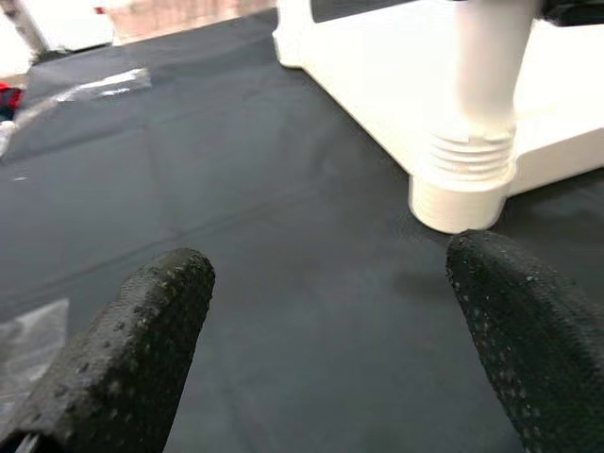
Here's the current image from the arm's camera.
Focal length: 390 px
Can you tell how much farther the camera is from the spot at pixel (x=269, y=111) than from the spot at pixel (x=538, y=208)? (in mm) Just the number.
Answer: 139
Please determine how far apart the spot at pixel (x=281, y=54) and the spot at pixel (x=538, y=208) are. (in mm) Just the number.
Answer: 358
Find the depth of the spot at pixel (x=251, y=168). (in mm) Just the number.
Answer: 325
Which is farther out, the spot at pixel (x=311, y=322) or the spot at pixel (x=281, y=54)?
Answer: spot at pixel (x=281, y=54)
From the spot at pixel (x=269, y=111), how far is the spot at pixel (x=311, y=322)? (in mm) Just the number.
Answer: 252
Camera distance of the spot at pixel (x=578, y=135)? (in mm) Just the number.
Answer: 243
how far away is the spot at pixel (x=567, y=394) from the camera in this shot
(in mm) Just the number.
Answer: 61
